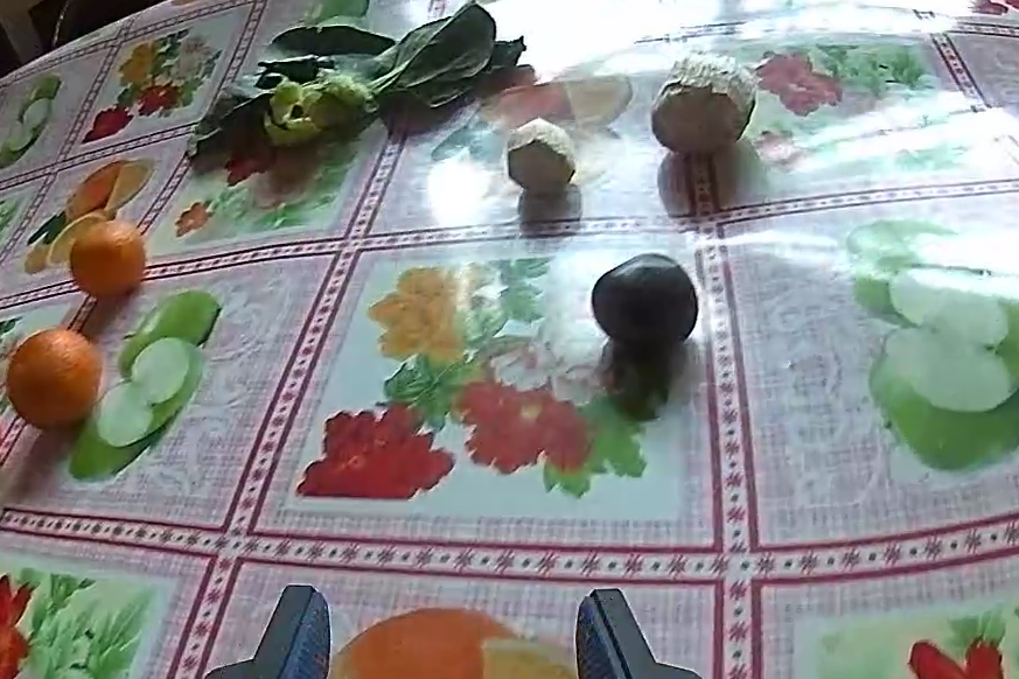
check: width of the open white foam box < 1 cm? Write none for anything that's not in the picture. none
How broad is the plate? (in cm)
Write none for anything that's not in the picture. none
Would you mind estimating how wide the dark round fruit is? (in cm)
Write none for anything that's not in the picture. 2.7 cm
